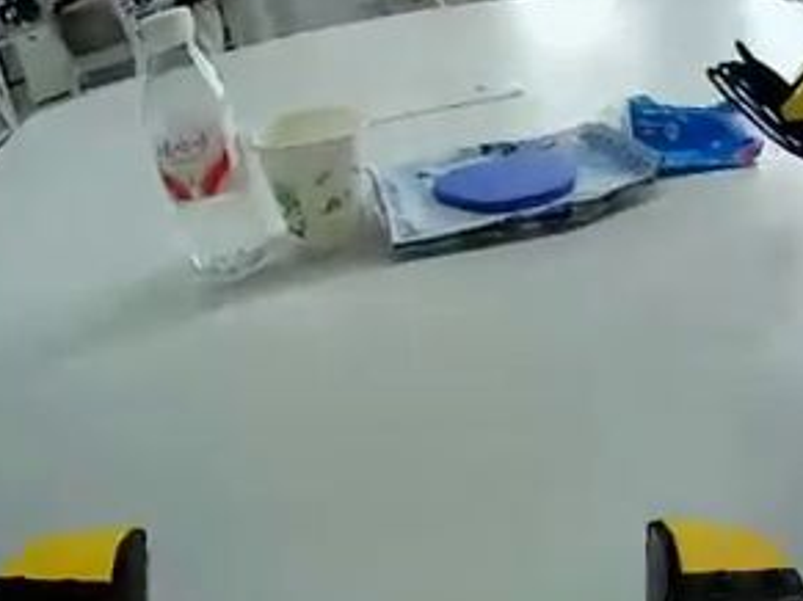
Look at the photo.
Question: check: width of the paper cup seen at column 307, row 150 < 40 millimetres?
A. Yes B. No
Answer: B

Question: Need the closer of the paper cup seen at column 307, row 150 and the blue disc seen at column 517, row 183 to the camera.
A. the paper cup B. the blue disc
Answer: A

